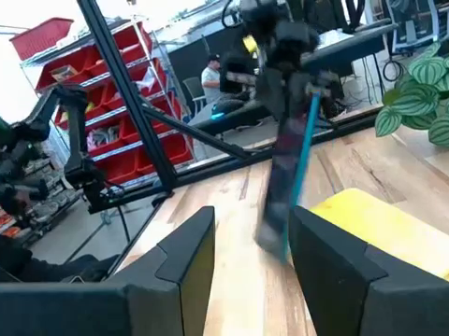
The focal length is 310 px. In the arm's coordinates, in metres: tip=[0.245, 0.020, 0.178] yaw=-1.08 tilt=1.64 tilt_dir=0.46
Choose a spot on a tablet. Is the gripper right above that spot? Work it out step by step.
Tablet: at (288, 187)
Where the gripper would land: below the picture
Offset right in the picture ~ 0.035 m
Offset up in the picture ~ 0.242 m
Picture right, in the arm's axes = (cos(yaw), sin(yaw)) = (cos(-1.08), sin(-1.08)) = (0.471, -0.882)
Picture up, in the arm's axes = (-sin(yaw), cos(yaw)) = (0.882, 0.471)
Move = offset right * picture right + offset up * picture up = 0.035 * (0.471, -0.882) + 0.242 * (0.882, 0.471) = (0.230, 0.083) m
Target = tip + move = (0.245, 0.020) + (0.230, 0.083) = (0.475, 0.103) m
Length of the move = sqrt(0.230**2 + 0.083**2) = 0.245 m
Lined up (within 0.02 m)? 0.245 >= 0.02, so no
